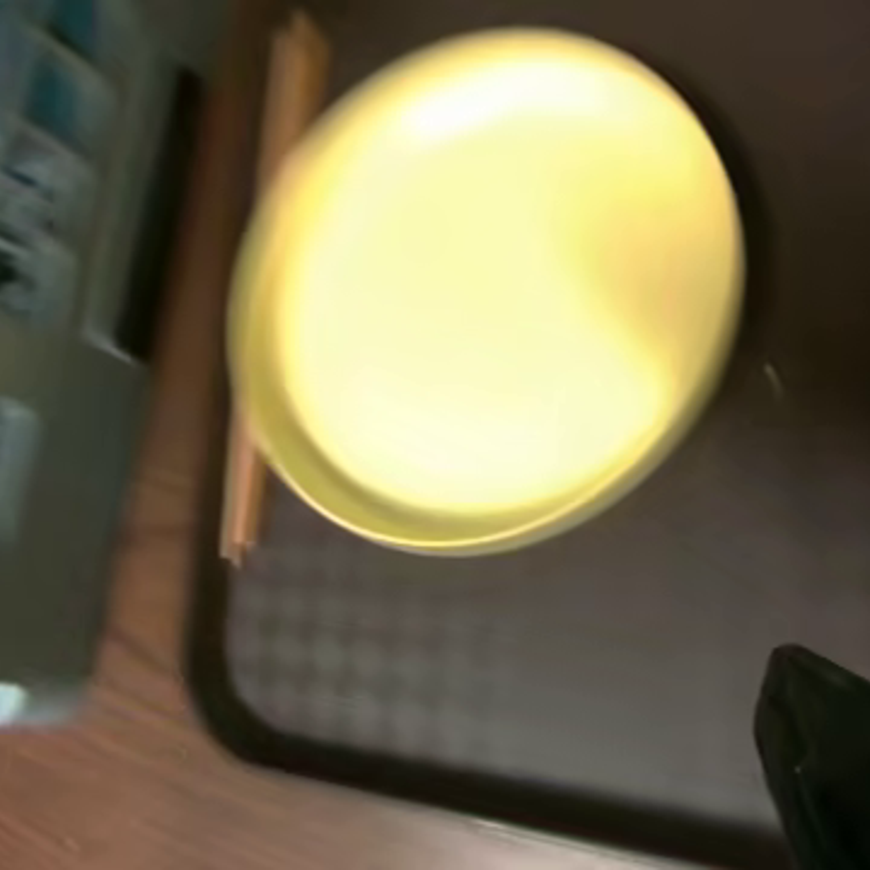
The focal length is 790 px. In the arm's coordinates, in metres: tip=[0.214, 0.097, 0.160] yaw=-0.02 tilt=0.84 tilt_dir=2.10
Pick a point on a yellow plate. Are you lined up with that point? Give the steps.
Yellow plate: pixel (489, 279)
Where the gripper would land, going straight down: (641, 674)
Error right in the picture ≈ -0.043 m
Error up in the picture ≈ 0.140 m
Picture right, in the arm's axes = (cos(yaw), sin(yaw)) = (cos(-0.02), sin(-0.02)) = (1.000, -0.020)
Picture up, in the arm's axes = (-sin(yaw), cos(yaw)) = (0.020, 1.000)
Move = error right · picture right + error up · picture up = -0.043 · (1.000, -0.020) + 0.140 · (0.020, 1.000) = (-0.040, 0.141) m
New position = tip + move = (0.214, 0.097) + (-0.040, 0.141) = (0.174, 0.238) m
Distance to move = √((-0.040)² + 0.141²) = 0.147 m
Lined up (within 0.02 m)? 0.147 ≥ 0.02, so no
